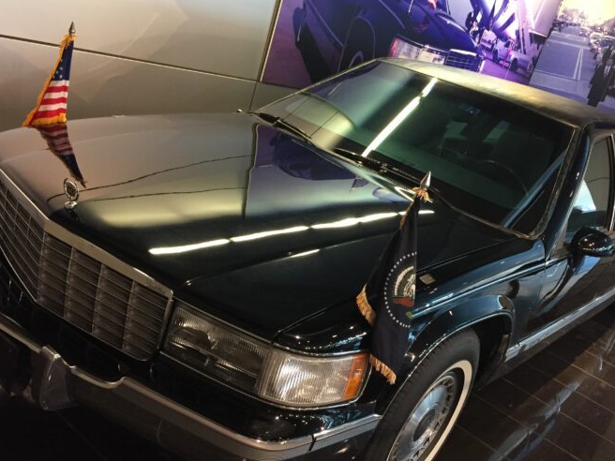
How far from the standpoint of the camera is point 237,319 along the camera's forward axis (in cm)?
168

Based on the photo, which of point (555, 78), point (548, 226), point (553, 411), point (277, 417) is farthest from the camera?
point (555, 78)

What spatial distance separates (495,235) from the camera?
2492mm

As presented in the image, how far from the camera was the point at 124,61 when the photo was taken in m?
4.59

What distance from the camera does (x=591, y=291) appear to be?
11.6ft

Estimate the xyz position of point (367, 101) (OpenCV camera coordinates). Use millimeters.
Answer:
(296, -641, 3174)

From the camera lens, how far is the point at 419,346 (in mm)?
1983

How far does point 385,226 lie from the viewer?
2260 mm

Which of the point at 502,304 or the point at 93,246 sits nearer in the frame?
the point at 93,246

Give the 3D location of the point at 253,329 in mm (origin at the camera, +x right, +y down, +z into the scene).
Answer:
(-139, 256, 1674)

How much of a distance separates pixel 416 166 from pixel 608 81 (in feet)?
27.1

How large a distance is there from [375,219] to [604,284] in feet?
7.00

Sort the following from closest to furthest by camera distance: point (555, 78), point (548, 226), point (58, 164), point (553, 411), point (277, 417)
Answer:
point (277, 417)
point (58, 164)
point (548, 226)
point (553, 411)
point (555, 78)

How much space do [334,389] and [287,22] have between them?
4.55m

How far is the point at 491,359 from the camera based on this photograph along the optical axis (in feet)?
8.58

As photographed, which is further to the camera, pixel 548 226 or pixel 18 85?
pixel 18 85

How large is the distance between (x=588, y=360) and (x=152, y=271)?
370 centimetres

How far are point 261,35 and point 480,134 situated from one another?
123 inches

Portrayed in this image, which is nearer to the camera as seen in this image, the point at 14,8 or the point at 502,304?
the point at 502,304

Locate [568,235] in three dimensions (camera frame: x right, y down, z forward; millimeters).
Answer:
(1145, 23, 2772)

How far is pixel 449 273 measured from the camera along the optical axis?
2.11m

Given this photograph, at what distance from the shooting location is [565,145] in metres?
2.86

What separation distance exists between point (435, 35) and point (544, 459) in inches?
231
